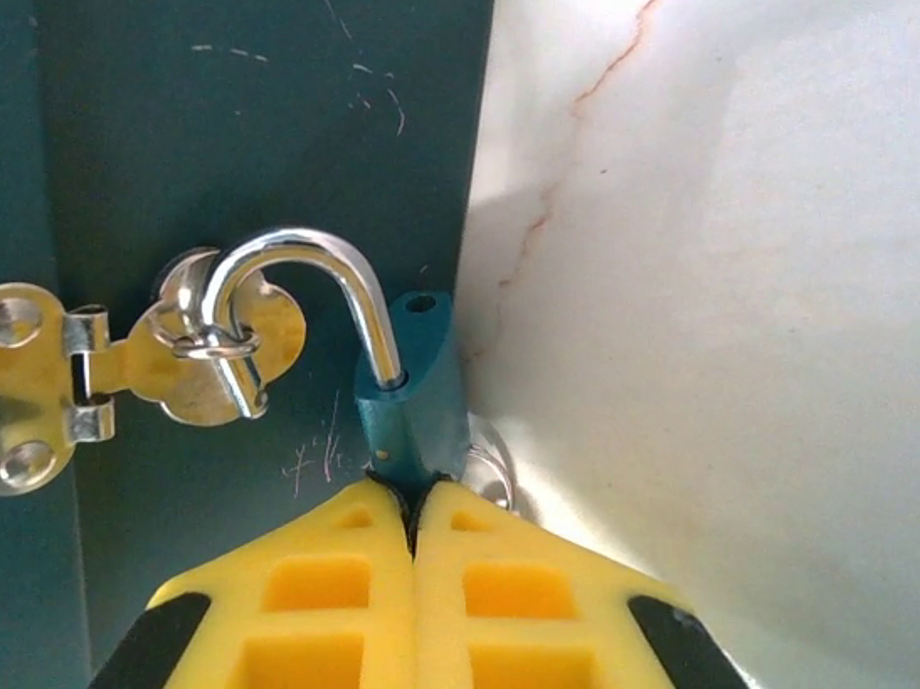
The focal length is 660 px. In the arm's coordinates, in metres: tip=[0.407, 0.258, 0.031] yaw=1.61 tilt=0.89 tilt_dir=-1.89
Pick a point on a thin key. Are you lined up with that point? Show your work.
Thin key: at (490, 468)
Where the gripper would land if lowered straight down: (506, 480)
Error right in the image: about -0.004 m
Error up in the image: about 0.001 m
Image right, in the arm's axes = (cos(yaw), sin(yaw)) = (cos(1.61), sin(1.61)) = (-0.039, 0.999)
Image up, in the arm's axes = (-sin(yaw), cos(yaw)) = (-0.999, -0.039)
Move = error right * image right + error up * image up = -0.004 * (-0.039, 0.999) + 0.001 * (-0.999, -0.039) = (-0.001, -0.004) m
Goal = tip + move = (0.407, 0.258) + (-0.001, -0.004) = (0.406, 0.254) m
Distance to move = sqrt((-0.001)^2 + (-0.004)^2) = 0.004 m
Lined up (within 0.02 m)? 0.004 < 0.02, so yes
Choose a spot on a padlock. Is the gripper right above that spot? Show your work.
Padlock: at (409, 387)
Where the gripper would land if lowered straight down: (506, 480)
Error right in the image: about 0.004 m
Error up in the image: about 0.022 m
Image right, in the arm's axes = (cos(yaw), sin(yaw)) = (cos(1.61), sin(1.61)) = (-0.039, 0.999)
Image up, in the arm's axes = (-sin(yaw), cos(yaw)) = (-0.999, -0.039)
Move = error right * image right + error up * image up = 0.004 * (-0.039, 0.999) + 0.022 * (-0.999, -0.039) = (-0.022, 0.003) m
Goal = tip + move = (0.407, 0.258) + (-0.022, 0.003) = (0.385, 0.261) m
Distance to move = sqrt((-0.022)^2 + 0.003^2) = 0.022 m
Lined up (within 0.02 m)? 0.022 >= 0.02, so no
